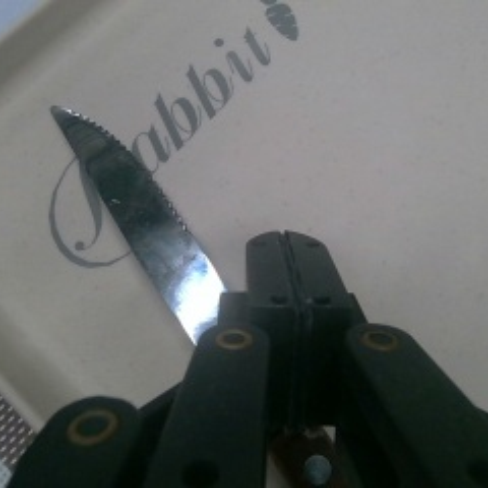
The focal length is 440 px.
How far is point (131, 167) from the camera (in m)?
0.124
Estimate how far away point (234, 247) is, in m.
0.119
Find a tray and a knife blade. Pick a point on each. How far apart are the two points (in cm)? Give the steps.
Tray: at (432, 133), depth ≈ 12.8 cm
Knife blade: at (161, 242), depth ≈ 11.8 cm
Difference in the image plane ≈ 8.3 cm
Depth difference = 12.8 - 11.8 = 1.0 cm
Distance = sqrt(difference in the image plane^2 + depth difference^2) = sqrt(8.3^2 + 1.0^2) = 8.4 cm
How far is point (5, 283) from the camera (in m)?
0.116
